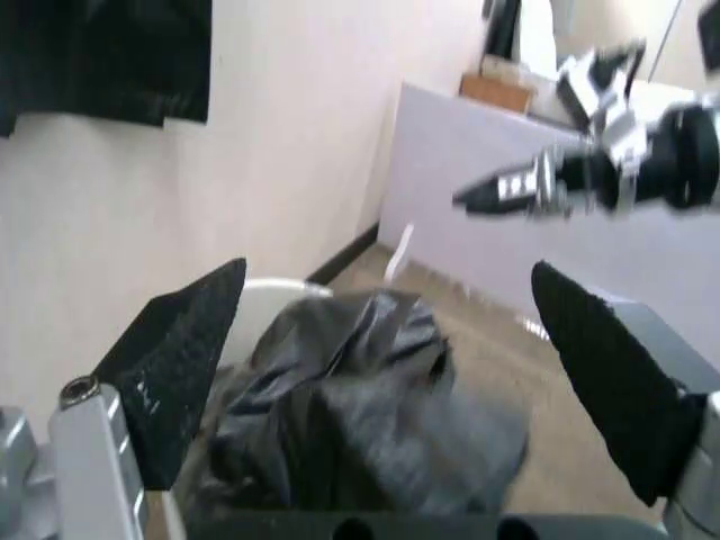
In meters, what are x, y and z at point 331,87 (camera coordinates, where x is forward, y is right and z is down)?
(0.809, -0.061, -0.312)

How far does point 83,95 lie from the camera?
380 mm

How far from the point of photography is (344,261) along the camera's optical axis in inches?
44.45

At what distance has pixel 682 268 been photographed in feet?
2.942

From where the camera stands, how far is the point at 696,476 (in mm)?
71

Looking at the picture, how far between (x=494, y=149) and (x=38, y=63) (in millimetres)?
981

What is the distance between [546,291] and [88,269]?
20.22 inches

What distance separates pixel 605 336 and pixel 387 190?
45.29 inches

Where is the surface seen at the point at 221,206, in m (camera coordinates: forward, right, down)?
(0.614, -0.234, -0.085)

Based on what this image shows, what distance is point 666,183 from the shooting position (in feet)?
0.956

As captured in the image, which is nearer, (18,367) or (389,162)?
(18,367)

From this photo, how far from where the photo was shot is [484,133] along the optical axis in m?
1.031

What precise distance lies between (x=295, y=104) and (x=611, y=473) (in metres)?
0.854

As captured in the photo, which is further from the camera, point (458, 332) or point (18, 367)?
point (458, 332)

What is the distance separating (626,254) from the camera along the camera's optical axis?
0.945m

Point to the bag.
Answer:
[360,416]

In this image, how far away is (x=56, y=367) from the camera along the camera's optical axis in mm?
440

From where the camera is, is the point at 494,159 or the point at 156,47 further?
the point at 494,159
